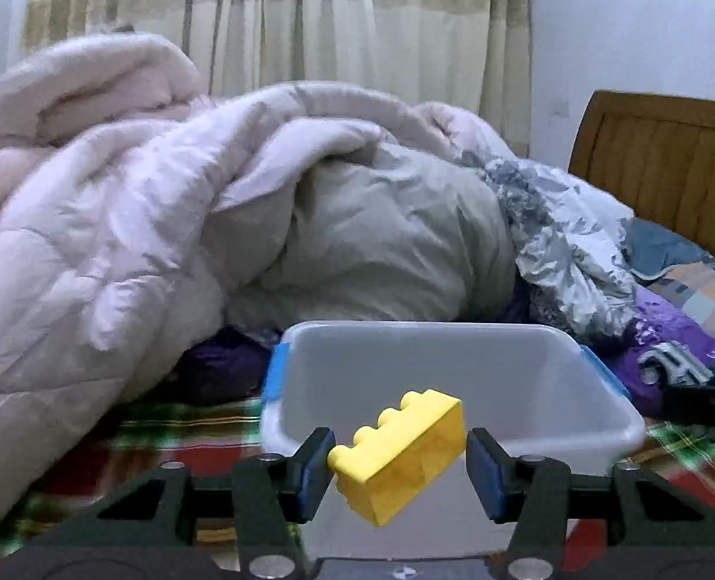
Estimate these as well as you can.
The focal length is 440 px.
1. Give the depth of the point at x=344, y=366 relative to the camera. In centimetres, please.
41.2 centimetres.
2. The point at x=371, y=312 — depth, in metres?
0.550 metres.
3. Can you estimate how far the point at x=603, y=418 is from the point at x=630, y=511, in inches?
11.4 inches.
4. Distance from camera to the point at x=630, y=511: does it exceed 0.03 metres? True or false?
True.
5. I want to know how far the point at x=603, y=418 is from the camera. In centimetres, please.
30.3 centimetres.
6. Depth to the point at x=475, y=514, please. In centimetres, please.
27.6 centimetres.
